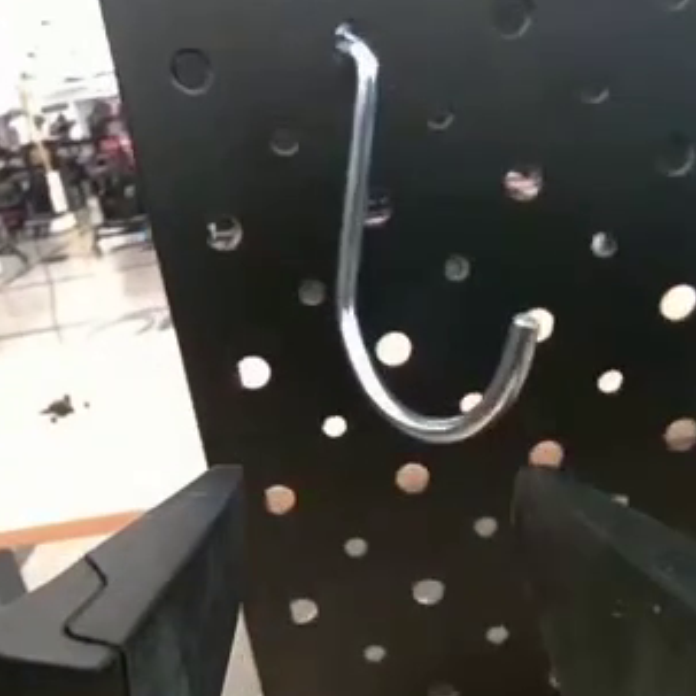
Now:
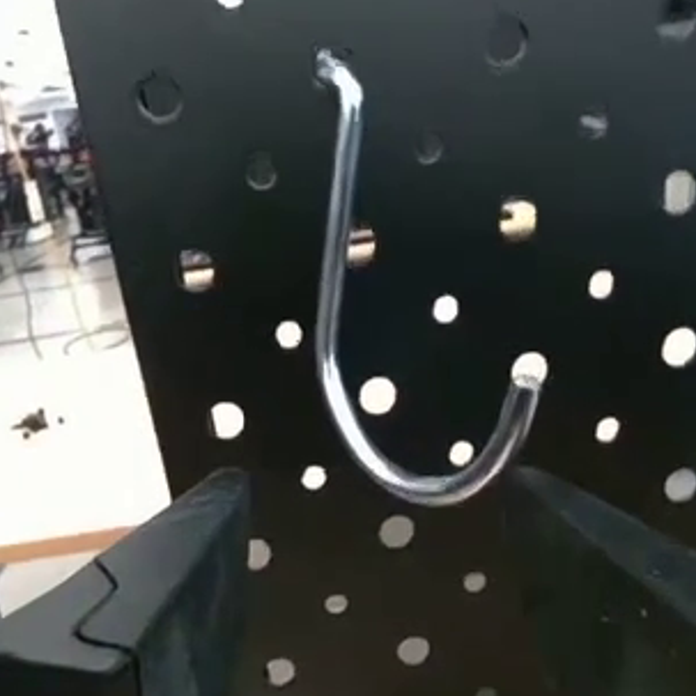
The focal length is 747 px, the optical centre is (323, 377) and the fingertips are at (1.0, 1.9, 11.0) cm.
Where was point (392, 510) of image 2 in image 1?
[407, 458]
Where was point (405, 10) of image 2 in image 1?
out of view
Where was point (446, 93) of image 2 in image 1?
[457, 64]
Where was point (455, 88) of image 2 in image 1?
[466, 60]
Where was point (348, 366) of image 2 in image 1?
[365, 320]
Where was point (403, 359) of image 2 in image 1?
[417, 315]
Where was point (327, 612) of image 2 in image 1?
[346, 555]
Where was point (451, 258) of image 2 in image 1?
[462, 221]
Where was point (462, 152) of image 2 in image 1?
[472, 119]
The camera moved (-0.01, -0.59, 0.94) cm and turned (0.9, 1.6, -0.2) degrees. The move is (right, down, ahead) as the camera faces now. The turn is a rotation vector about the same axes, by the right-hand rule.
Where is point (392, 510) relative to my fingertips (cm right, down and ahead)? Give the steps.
Same point in image 1: (407, 458)
Lens distortion: small
Without the rotation = (407, 458) rotated by (-0.9, -1.6, 0.2) degrees = (386, 470)
Shift in y = 470 - 510 = -40 px
Pixels from centre = 470 - 377 = 93 px
Depth = (focal length * move down - pixels from centre * move ahead) / shift = (747 * (-0.59) - 93 * 0.94) / (-40) = (-440.73 - 87.42) / (-40) = -528.15 / (-40) = 13.2 cm
Right of the camera = (x - centre x) * depth / focal length = (392 - 323) * 13.2 / 747 = 1.2 cm
Down from the camera = (y - centre y) * depth / focal length = (510 - 377) * 13.2 / 747 = 2.4 cm
From the fingertips = (right, down, depth) - fingertips = (1.2, 2.4, 13.2) - (1.0, 1.9, 11.0) = (0.2, 0.5, 2.2) cm
If I closed now, would that point be between the fingertips? no
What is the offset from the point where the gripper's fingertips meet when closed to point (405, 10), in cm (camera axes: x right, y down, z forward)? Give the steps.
Same point in image 1: out of view, so can't triangulate
Estimated depth ≈ 10.5 cm
Right of the camera = (x - centre x) * depth / focal length = (405 - 323) * 10.5 / 747 = 1.2 cm
Down from the camera = (y - centre y) * depth / focal length = (10 - 377) * 10.5 / 747 = -5.2 cm
From the fingertips = (right, down, depth) - fingertips = (1.2, -5.2, 10.5) - (1.0, 1.9, 11.0) = (0.2, -7.1, -0.5) cm
If I closed now, would that point be between the fingertips? no
